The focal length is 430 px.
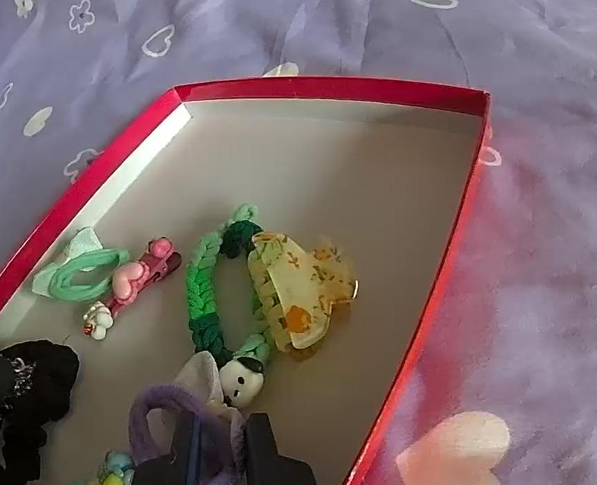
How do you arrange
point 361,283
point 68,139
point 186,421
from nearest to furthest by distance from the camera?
point 186,421 < point 361,283 < point 68,139

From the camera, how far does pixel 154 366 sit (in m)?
0.161

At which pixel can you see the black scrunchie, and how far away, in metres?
[25,415], 0.140 metres

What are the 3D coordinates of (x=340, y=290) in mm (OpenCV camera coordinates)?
(14, 15, 138)

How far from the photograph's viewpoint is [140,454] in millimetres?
117

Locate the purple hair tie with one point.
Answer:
[164, 419]

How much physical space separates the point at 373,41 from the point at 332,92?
79 mm

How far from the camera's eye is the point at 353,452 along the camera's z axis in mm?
119

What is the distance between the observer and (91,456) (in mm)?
137

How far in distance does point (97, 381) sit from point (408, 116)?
0.662 ft

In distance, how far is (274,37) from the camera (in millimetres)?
311

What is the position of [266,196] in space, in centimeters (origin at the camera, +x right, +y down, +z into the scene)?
(-1.6, -2.3, 21.4)

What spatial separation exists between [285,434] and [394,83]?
0.176 metres

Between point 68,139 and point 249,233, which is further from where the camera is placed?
point 68,139

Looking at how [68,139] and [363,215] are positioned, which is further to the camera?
[68,139]

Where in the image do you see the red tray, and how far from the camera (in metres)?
[343,88], 0.229 metres

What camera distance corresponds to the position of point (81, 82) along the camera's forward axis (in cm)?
37.0

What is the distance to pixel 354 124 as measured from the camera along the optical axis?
233 millimetres

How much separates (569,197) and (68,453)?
24.3cm

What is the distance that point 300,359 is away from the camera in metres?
0.146
